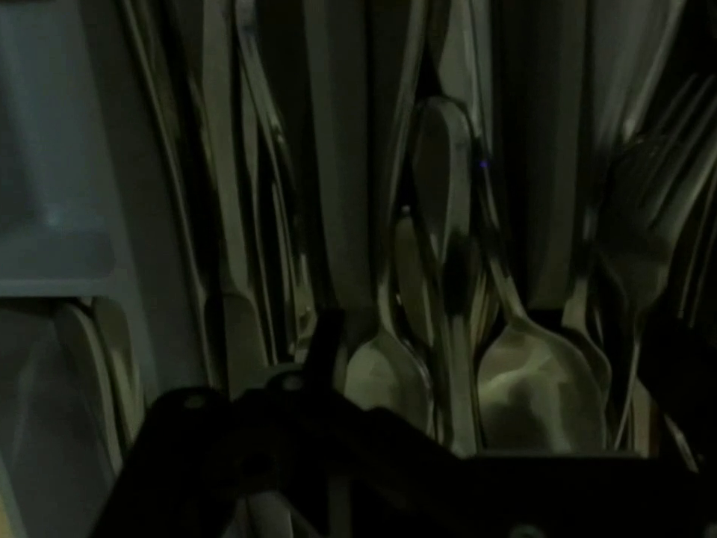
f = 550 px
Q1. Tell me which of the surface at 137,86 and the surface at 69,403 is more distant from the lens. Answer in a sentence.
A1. The surface at 69,403 lies farther out.

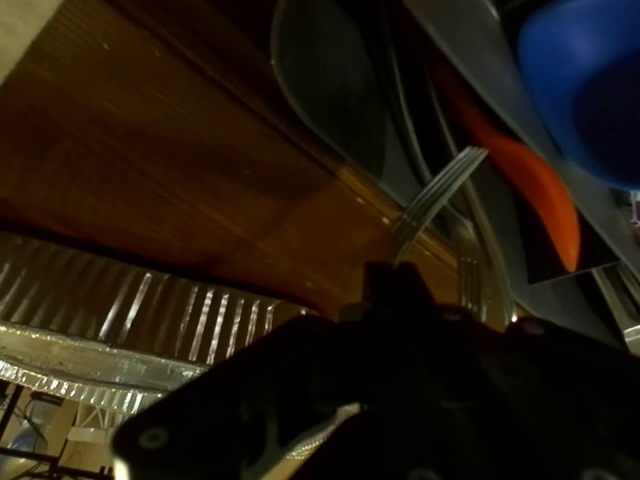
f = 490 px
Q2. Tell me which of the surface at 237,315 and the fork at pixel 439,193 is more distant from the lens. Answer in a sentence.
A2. The surface at 237,315 lies farther out.

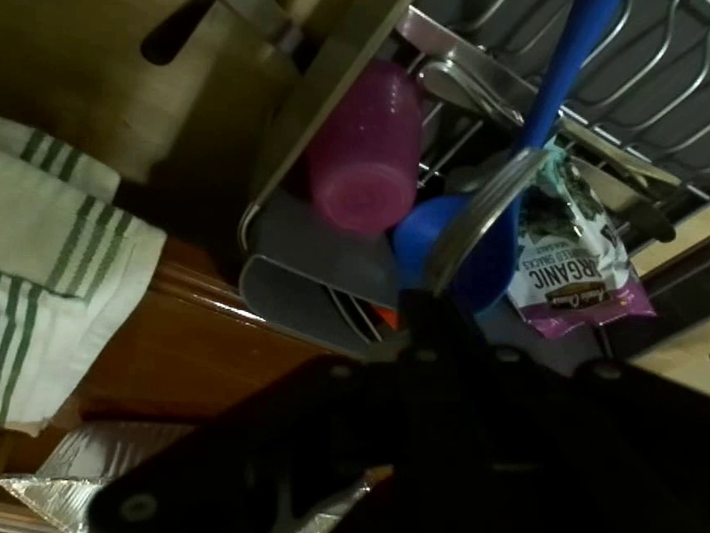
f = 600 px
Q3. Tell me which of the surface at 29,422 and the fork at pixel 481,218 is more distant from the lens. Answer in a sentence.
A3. The surface at 29,422 lies farther out.

